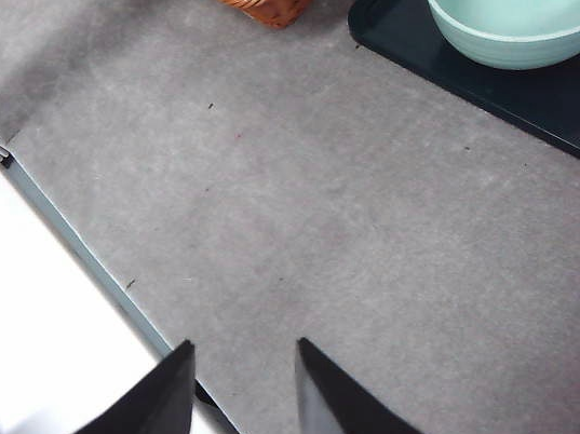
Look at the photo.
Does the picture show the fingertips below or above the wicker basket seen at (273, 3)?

below

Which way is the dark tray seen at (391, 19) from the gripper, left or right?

right

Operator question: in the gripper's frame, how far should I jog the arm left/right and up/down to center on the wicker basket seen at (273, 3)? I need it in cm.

2.2 right, 10.4 up

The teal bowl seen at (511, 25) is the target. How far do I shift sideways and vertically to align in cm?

17.8 right, 8.7 up

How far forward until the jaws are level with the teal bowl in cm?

25.1

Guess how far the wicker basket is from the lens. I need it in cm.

36.1

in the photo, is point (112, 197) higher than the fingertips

yes

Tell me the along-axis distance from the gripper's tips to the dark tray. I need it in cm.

29.2

